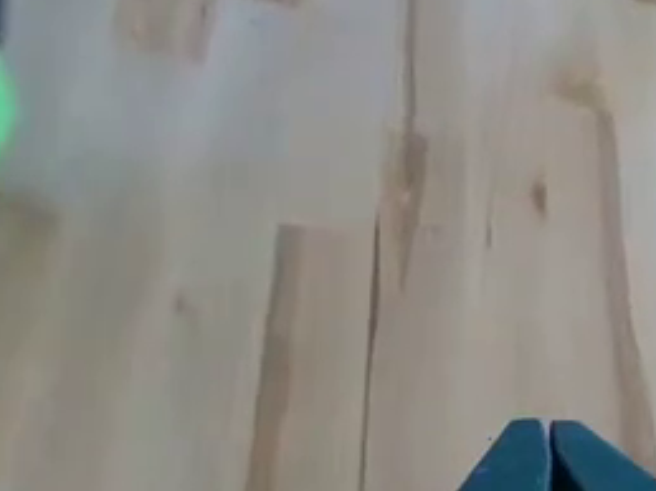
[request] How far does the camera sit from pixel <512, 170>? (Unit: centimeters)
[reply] 42.4 cm
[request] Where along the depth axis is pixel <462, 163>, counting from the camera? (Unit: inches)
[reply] 16.6 in
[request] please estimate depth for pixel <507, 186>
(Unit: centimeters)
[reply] 41.9 cm
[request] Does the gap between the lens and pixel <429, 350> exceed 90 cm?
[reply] no
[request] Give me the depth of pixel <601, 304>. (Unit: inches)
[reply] 15.5 in
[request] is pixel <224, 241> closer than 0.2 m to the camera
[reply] no
